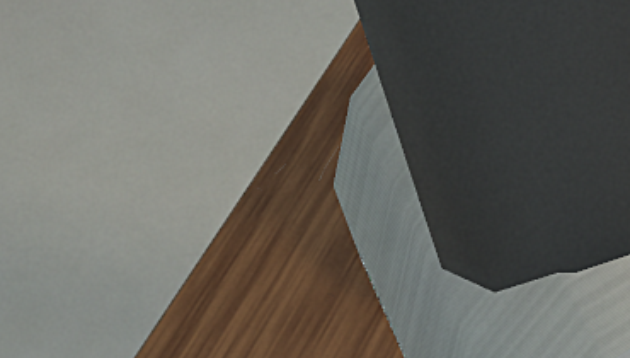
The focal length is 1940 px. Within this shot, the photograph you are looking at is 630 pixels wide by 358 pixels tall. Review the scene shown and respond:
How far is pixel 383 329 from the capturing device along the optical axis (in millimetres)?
579

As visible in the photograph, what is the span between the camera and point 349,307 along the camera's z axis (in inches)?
23.17

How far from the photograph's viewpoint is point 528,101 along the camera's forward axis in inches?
12.46

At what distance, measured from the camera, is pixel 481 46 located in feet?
1.027
